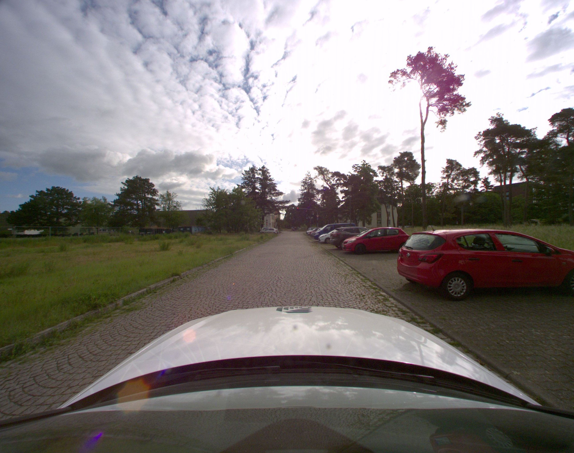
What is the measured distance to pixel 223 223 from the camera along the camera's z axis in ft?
142

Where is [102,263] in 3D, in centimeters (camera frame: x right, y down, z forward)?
(-848, 169, 967)

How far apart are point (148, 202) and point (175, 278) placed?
8468 cm

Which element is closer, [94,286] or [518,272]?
[518,272]

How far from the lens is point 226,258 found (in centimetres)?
1175

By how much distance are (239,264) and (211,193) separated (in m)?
40.6

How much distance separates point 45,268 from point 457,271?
13039 millimetres

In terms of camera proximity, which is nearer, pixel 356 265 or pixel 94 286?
pixel 94 286

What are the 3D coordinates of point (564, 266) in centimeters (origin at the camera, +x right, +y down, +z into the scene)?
(572, 84, 450)

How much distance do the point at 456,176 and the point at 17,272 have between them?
3317 inches

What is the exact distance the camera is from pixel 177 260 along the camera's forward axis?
31.0 feet

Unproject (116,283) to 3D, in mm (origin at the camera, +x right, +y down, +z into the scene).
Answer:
(-4464, 1478, 5485)

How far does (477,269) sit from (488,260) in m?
0.31

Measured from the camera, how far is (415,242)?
5.90m

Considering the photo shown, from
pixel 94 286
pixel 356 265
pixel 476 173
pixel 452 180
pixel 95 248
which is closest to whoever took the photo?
pixel 94 286

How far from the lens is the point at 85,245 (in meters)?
20.6

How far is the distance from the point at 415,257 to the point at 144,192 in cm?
8100

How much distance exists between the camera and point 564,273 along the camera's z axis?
4.53m

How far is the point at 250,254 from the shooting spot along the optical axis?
42.5 ft

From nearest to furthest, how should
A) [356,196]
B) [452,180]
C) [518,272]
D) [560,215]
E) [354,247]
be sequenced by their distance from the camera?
[518,272] → [354,247] → [356,196] → [452,180] → [560,215]

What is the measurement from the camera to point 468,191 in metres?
58.0

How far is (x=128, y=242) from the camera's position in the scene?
2127 centimetres

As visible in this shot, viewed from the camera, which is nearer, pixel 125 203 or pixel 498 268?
pixel 498 268
